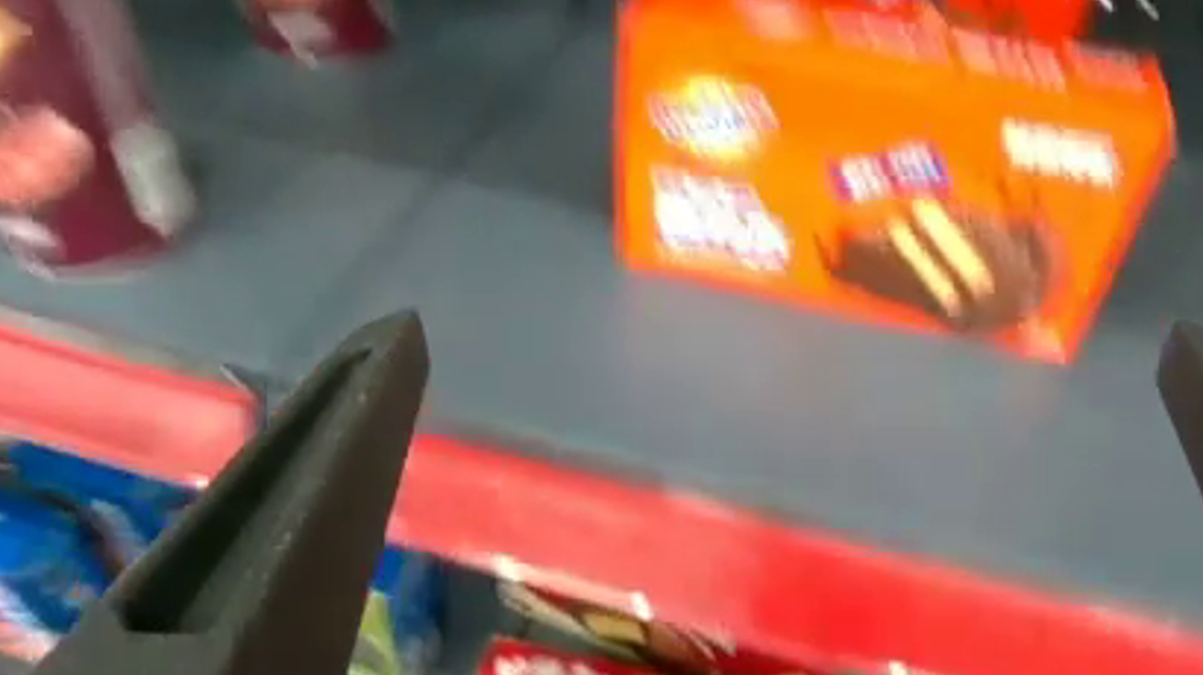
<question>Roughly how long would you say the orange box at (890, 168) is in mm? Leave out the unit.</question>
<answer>182</answer>
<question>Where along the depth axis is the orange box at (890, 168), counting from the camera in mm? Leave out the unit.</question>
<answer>327</answer>
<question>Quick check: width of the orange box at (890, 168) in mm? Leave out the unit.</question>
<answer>109</answer>
